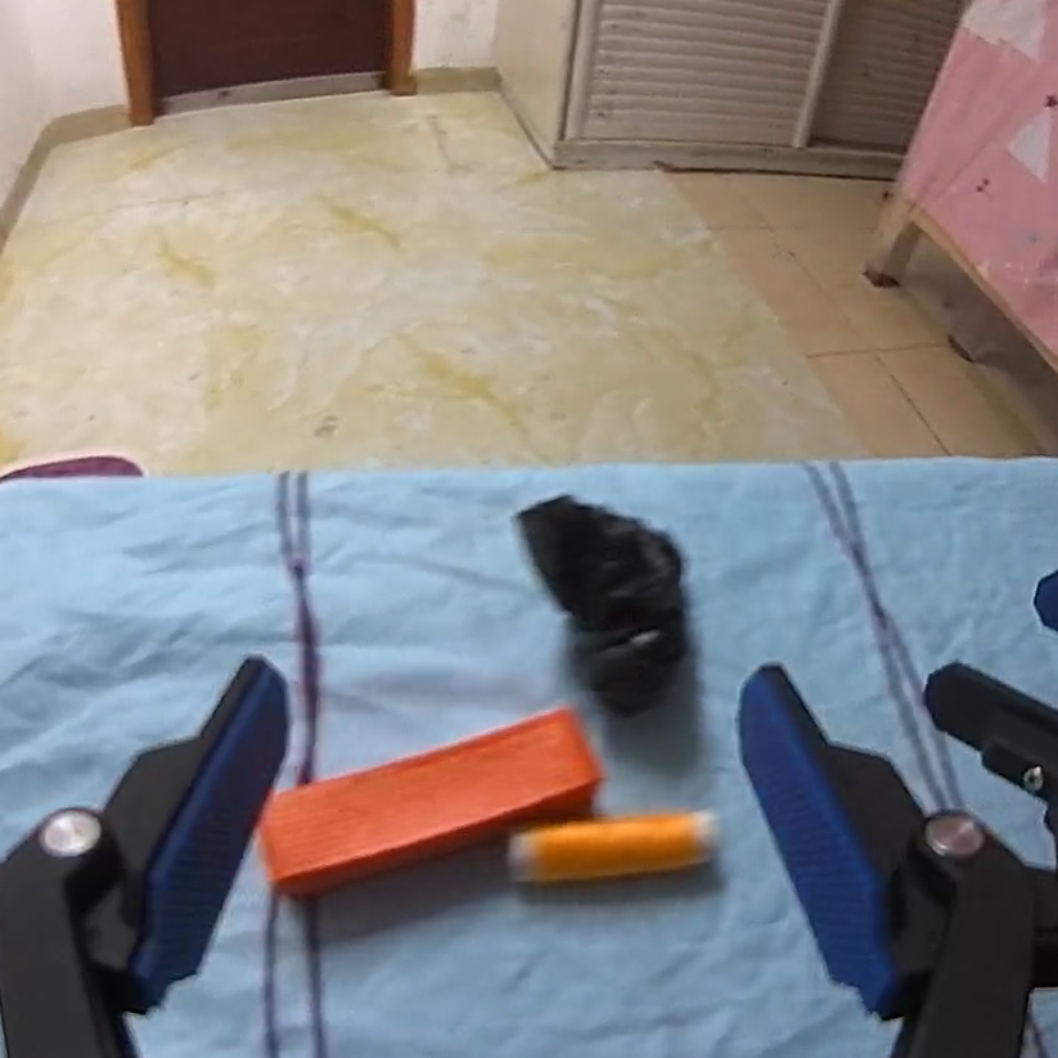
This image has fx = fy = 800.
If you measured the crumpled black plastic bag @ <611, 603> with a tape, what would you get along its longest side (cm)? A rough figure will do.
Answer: 6 cm
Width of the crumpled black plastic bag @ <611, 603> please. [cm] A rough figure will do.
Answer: 4 cm
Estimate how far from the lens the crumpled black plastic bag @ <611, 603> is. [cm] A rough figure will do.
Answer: 22 cm
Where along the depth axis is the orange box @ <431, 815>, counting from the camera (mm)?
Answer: 187 mm
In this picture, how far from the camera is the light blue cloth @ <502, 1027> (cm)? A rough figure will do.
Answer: 17 cm
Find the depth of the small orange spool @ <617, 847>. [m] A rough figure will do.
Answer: 0.19 m
